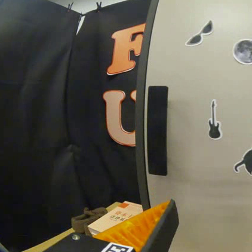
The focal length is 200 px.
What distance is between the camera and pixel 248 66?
0.283m

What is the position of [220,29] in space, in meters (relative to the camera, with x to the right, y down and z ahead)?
(0.162, -0.218, 0.304)

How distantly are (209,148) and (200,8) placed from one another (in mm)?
334

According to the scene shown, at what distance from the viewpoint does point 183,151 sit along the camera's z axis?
14.09 inches

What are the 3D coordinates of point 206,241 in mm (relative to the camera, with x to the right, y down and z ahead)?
(147, 309, 352)

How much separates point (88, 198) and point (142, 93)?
3.687 feet

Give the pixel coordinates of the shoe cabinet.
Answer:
(250,197)

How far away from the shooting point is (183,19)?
0.341 m

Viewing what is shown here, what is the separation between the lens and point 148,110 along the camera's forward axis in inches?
14.67

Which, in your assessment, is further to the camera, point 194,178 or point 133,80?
point 133,80

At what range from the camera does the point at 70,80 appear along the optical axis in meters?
1.260

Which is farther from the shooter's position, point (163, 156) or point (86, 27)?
point (86, 27)

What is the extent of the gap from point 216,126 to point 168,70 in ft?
0.507

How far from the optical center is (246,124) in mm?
293

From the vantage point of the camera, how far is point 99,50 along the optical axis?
116.9cm

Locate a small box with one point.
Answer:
[115,216]

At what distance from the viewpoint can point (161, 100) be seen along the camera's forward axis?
35.6cm

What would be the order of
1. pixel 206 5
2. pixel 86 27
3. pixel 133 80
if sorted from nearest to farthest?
pixel 206 5 < pixel 133 80 < pixel 86 27

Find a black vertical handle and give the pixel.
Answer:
(157,129)

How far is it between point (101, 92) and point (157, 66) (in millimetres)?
829
